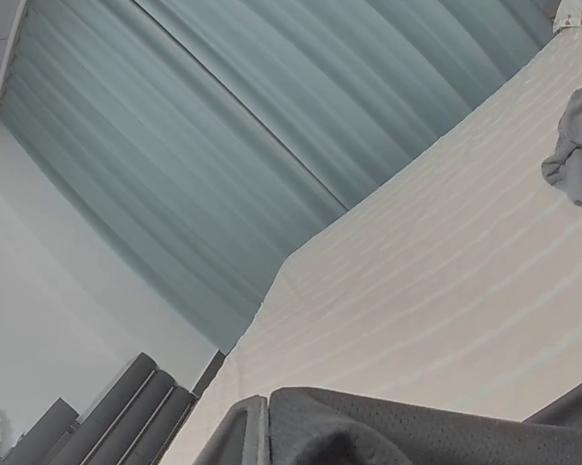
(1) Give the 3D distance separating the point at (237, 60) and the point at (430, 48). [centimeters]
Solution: 91.4 centimeters.
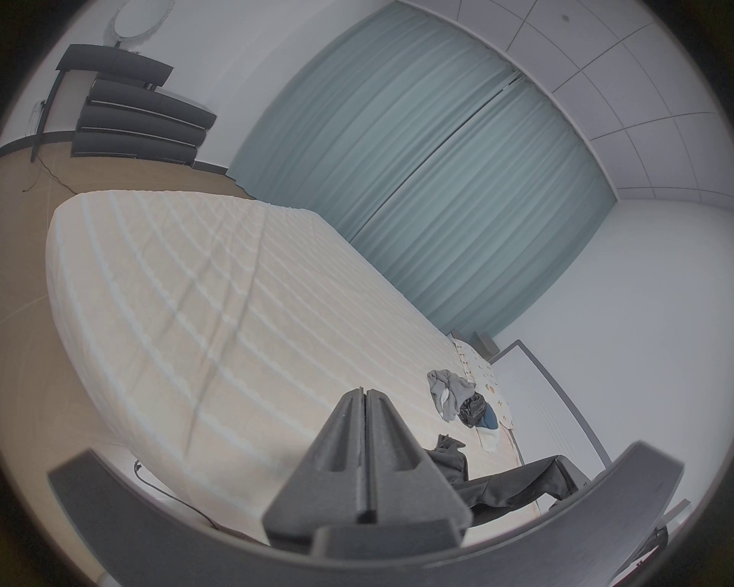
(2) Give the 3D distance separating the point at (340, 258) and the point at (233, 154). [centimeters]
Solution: 194.8 centimeters.
